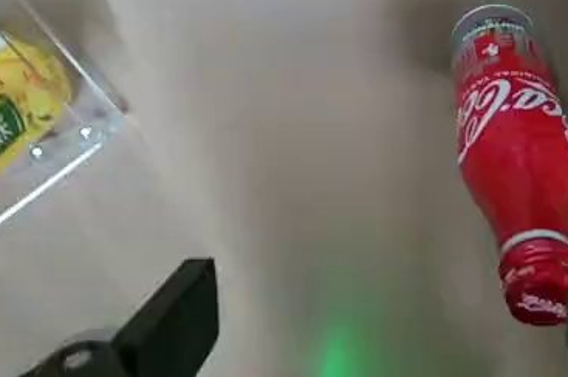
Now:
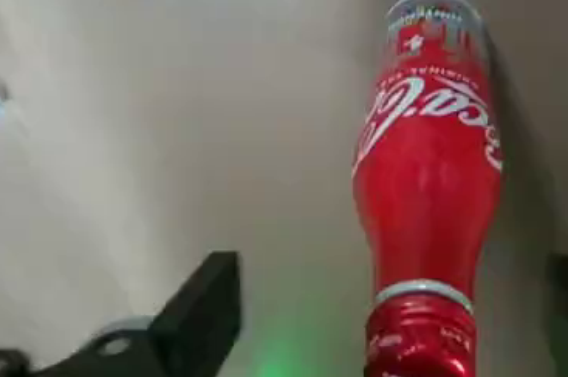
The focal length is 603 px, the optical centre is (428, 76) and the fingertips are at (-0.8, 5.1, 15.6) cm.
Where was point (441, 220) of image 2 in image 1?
[540, 187]
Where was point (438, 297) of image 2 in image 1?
[551, 240]
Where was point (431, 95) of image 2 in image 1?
[518, 92]
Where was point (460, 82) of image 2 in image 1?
[536, 82]
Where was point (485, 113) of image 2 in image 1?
[558, 105]
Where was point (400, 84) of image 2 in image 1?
[489, 85]
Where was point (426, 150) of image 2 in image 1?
[522, 136]
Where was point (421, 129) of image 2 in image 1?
[516, 120]
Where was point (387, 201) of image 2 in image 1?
[497, 176]
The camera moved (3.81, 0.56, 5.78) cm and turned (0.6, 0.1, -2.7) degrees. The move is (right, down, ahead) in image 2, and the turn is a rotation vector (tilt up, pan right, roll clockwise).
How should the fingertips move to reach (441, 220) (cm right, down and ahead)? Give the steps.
Match in image 1: (540, 187)
Lens distortion: small
Without the rotation = (540, 187) rotated by (-0.6, -0.1, 2.7) degrees = (534, 199)
Disparity in x = 534 - 441 = 93 px
Pixels from centre = 534 - 428 = 106 px
Depth = (focal length * move right - pixels from centre * move ahead) / disparity = (603 * 3.81 - 106 * 5.78) / 93 = (2297.43 - 612.68) / 93 = 1684.75 / 93 = 18.1 cm
Right of the camera = (x - centre x) * depth / focal length = (441 - 428) * 18.1 / 603 = 0.4 cm
Down from the camera = (y - centre y) * depth / focal length = (220 - 76) * 18.1 / 603 = 4.3 cm
Offset = (right, down, depth) - fingertips = (0.4, 4.3, 18.1) - (-0.8, 5.1, 15.6) = (1.2, -0.8, 2.5) cm
Would the fingertips close on that exact spot? no
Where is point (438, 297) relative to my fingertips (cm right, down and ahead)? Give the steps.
Match in image 1: (551, 240)
Lens distortion: small
Without the rotation = (551, 240) rotated by (-0.6, -0.1, 2.7) degrees = (542, 252)
Disparity in x = 542 - 438 = 104 px
Pixels from centre = 542 - 428 = 114 px
Depth = (focal length * move right - pixels from centre * move ahead) / disparity = (603 * 3.81 - 114 * 5.78) / 104 = (2297.43 - 658.92) / 104 = 1638.51 / 104 = 15.8 cm
Right of the camera = (x - centre x) * depth / focal length = (438 - 428) * 15.8 / 603 = 0.3 cm
Down from the camera = (y - centre y) * depth / focal length = (297 - 76) * 15.8 / 603 = 5.8 cm
Offset = (right, down, depth) - fingertips = (0.3, 5.8, 15.8) - (-0.8, 5.1, 15.6) = (1.1, 0.7, 0.2) cm
Would the fingertips close on that exact spot? yes
